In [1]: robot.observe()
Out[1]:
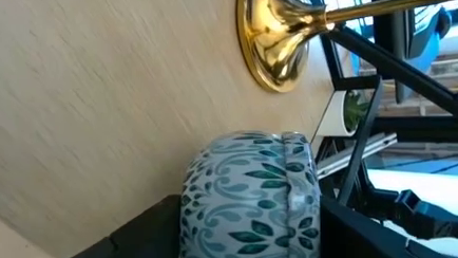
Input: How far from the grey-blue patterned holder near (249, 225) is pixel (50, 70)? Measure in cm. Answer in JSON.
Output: {"answer_cm": 6.7}
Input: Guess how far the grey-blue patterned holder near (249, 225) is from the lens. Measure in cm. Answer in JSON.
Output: {"answer_cm": 8.3}
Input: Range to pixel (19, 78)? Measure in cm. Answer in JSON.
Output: {"answer_cm": 8.4}
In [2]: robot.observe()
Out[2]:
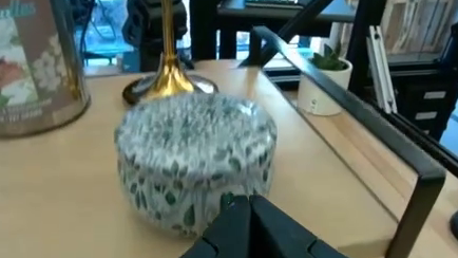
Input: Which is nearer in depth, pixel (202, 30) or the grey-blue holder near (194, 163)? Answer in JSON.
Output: {"answer": "grey-blue holder near (194, 163)"}
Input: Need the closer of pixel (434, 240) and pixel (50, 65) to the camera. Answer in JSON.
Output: {"answer": "pixel (50, 65)"}
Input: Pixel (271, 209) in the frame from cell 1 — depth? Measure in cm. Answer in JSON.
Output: {"answer_cm": 8.4}
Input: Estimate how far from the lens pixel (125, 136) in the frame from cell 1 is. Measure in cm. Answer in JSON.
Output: {"answer_cm": 11.1}
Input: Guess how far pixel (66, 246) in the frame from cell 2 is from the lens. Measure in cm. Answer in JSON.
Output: {"answer_cm": 12.4}
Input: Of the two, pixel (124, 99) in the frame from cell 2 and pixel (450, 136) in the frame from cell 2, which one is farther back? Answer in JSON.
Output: {"answer": "pixel (450, 136) in the frame from cell 2"}
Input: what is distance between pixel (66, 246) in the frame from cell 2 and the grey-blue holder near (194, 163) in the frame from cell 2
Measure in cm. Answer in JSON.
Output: {"answer_cm": 6.2}
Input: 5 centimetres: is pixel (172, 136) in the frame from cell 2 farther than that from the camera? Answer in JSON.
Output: {"answer": true}
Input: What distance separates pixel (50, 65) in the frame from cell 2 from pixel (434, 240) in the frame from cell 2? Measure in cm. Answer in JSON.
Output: {"answer_cm": 36.5}
